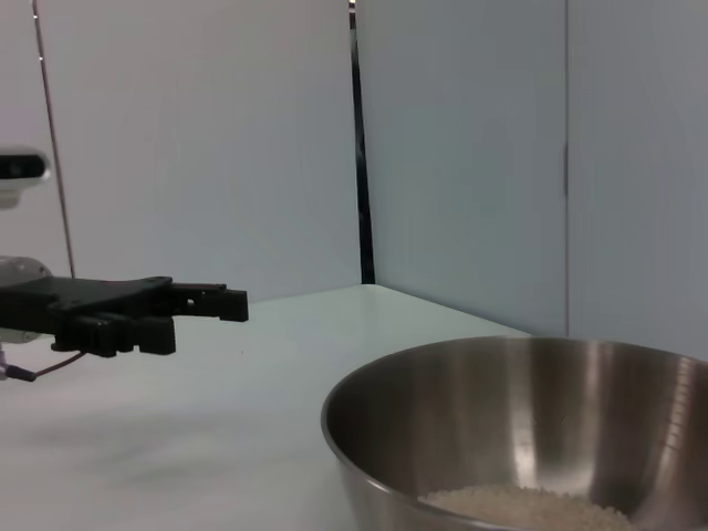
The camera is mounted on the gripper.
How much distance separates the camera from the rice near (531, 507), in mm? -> 393
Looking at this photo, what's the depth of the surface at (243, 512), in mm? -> 413
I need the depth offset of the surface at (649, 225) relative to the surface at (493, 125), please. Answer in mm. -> -154
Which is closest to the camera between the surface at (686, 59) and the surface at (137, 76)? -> surface at (686, 59)
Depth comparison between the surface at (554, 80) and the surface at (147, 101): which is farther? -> surface at (147, 101)
